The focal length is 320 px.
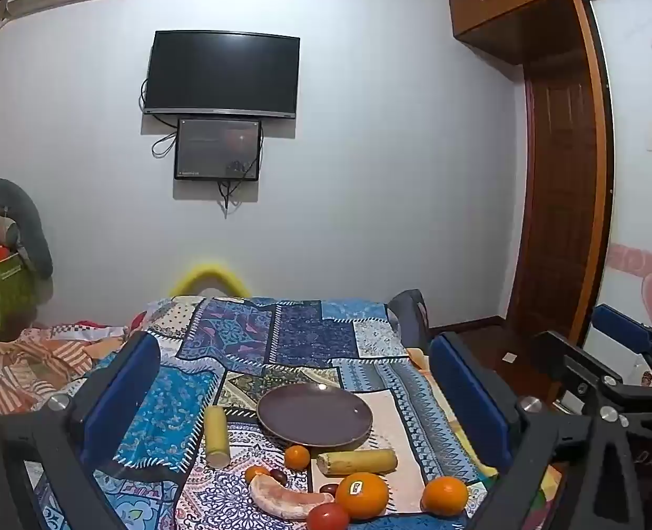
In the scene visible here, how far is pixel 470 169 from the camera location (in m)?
1.872

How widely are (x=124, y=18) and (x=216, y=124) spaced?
33.22 inches

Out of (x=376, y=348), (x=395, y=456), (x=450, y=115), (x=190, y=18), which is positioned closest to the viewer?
(x=395, y=456)

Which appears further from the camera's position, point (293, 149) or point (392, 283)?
point (392, 283)

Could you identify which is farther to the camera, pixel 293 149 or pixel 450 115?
pixel 450 115

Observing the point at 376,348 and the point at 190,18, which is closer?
the point at 376,348

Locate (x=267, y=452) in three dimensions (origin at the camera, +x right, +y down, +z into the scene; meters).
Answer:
(-0.080, 0.282, 0.420)

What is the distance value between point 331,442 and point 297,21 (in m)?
1.773

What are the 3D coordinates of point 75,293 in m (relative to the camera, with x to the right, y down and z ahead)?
(-1.278, 0.176, 1.303)

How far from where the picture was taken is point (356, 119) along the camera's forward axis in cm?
156.4

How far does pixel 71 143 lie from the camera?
1.130 meters

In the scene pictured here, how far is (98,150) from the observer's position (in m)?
1.194

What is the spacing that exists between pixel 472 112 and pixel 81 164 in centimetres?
229.0

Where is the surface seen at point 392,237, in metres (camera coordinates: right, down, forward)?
(0.375, -0.152, 1.793)

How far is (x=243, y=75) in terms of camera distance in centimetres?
127.6

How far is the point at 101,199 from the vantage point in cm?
125.6

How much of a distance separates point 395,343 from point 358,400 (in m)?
0.265

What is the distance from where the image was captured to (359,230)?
1.718 meters

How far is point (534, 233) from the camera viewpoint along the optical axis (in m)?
1.942

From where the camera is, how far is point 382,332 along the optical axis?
2.719 ft

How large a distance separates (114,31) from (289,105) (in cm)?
103.7

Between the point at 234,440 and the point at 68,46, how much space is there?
6.192 feet

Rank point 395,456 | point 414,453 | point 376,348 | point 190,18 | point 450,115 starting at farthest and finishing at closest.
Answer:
point 450,115 > point 190,18 > point 376,348 > point 414,453 > point 395,456
